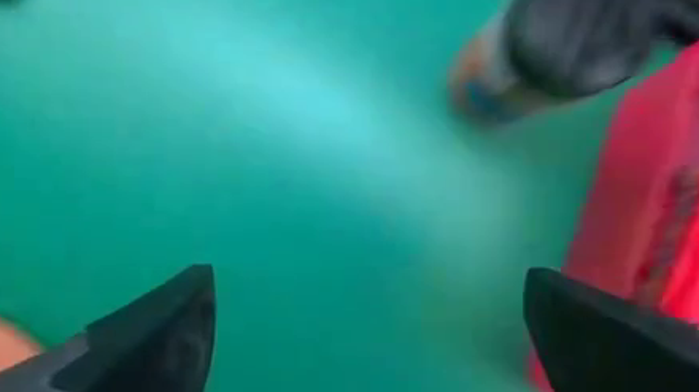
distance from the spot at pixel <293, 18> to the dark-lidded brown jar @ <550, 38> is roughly 14 centimeters
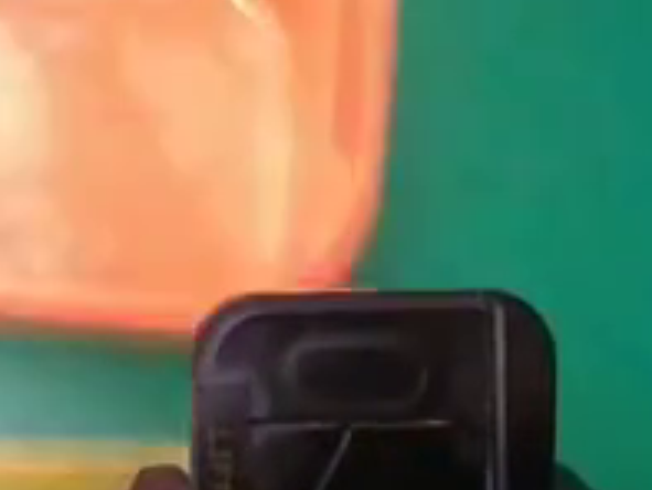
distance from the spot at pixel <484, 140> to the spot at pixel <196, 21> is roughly 10 centimeters
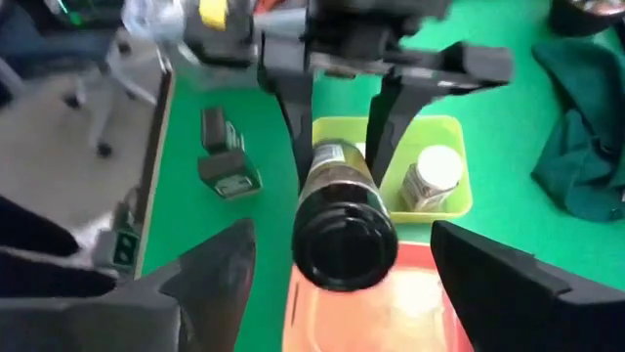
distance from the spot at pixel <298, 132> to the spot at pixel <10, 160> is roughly 209 centimeters
